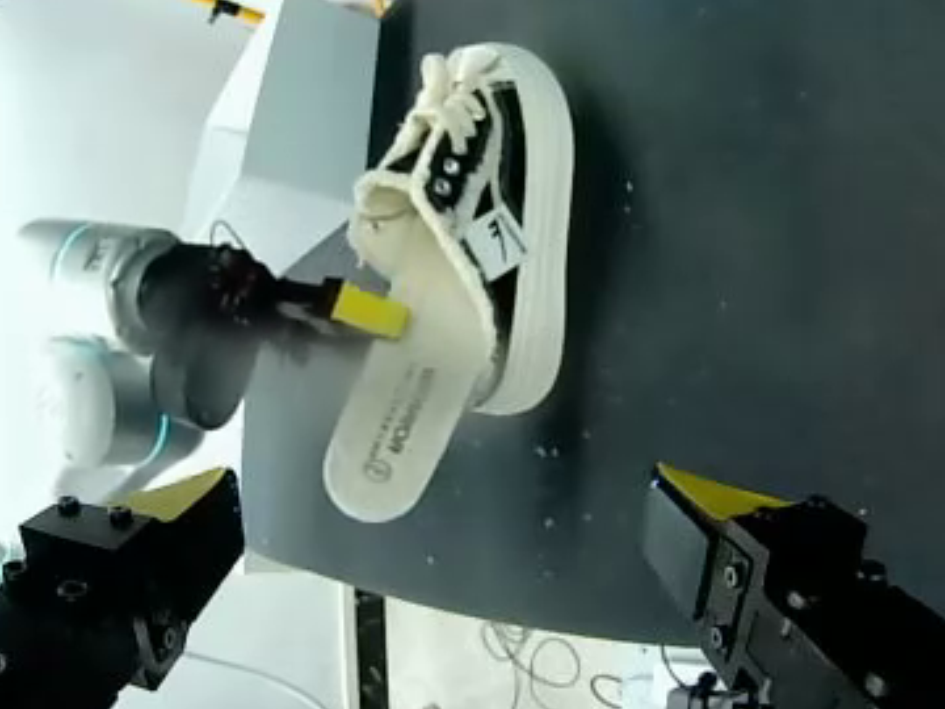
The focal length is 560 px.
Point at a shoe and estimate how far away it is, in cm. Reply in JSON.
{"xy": [468, 200], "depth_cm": 31.2}
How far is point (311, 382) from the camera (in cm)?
61.2
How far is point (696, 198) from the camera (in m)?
0.27
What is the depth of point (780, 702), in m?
0.05
